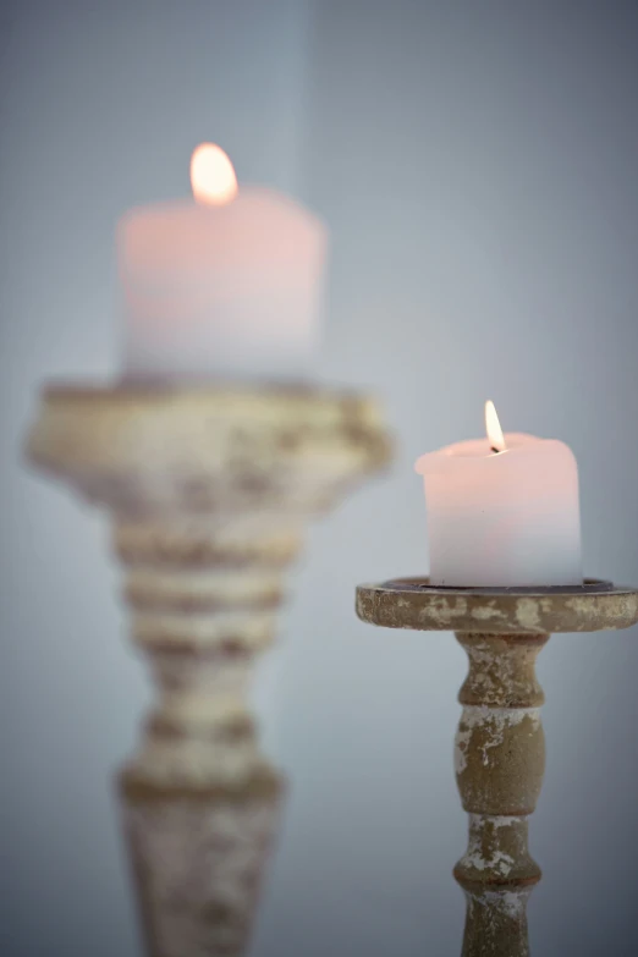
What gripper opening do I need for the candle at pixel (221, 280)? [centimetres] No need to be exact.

7 cm or so.

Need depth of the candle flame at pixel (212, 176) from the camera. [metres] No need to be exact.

Roughly 0.59 m from the viewpoint.

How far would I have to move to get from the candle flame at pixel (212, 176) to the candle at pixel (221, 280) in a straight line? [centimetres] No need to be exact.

It's about 6 cm.

